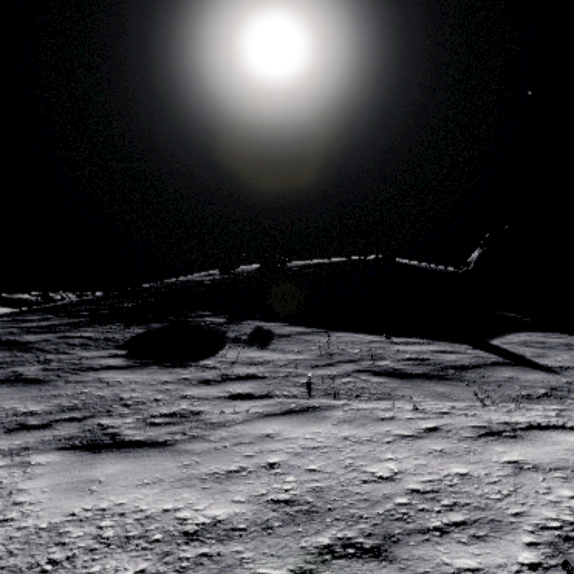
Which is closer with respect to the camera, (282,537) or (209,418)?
(282,537)

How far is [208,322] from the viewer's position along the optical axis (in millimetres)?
12564

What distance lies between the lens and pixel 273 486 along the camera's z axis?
9.16 ft

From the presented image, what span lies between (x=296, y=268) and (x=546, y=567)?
743 inches

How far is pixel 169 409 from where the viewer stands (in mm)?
5394

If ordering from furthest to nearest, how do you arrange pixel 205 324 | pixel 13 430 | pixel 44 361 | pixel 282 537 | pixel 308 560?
1. pixel 205 324
2. pixel 44 361
3. pixel 13 430
4. pixel 282 537
5. pixel 308 560

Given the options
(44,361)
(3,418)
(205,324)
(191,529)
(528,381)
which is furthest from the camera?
(205,324)

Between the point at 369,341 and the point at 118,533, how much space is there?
7.52 meters

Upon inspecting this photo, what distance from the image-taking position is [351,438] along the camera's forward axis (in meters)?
3.66

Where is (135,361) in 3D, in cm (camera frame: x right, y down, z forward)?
(-260, 133, 841)

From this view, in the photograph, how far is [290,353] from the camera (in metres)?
8.69

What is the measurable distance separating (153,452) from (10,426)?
2179 millimetres

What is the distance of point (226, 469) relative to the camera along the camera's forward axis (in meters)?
3.19

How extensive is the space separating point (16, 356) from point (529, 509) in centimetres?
966

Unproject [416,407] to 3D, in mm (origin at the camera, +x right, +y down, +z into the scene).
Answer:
(1319, 1248, 4879)

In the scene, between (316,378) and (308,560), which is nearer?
(308,560)

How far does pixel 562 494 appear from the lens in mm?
2323

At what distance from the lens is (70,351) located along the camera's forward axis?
9.70 metres

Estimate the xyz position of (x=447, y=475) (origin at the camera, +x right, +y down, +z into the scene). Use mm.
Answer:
(926, 1095, 2702)

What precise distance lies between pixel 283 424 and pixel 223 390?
199 centimetres

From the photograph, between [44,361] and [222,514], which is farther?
[44,361]

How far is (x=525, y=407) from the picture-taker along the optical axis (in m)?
5.02

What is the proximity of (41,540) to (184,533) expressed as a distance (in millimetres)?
748
